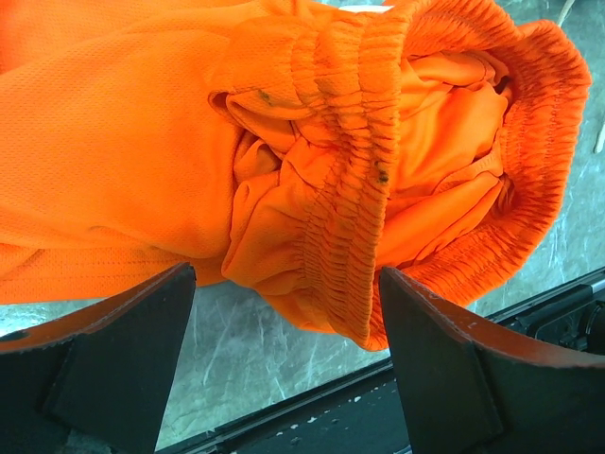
**Depth estimate for the gathered waistband @ column 354, row 189, please. Answer in cm. Roughly is fine. Number only.**
16

**From this vantage point, how far off is the spot at column 203, row 93, in cm? Roughly is fine. Number only.**
19

**Camera distance of the spot at column 557, row 109, in cm? Roughly is fine. Number only.**
24

**depth check: the spot at column 79, row 430 vs the spot at column 562, row 214, which is farther**
spot at column 562, row 214

**Which of these is closer to the viewer: the spot at column 196, row 352 or the spot at column 441, row 261?**
spot at column 196, row 352

**Estimate the distance from the camera to the spot at column 469, row 130. Answer in cm. Roughly is fine. Number only.**
24

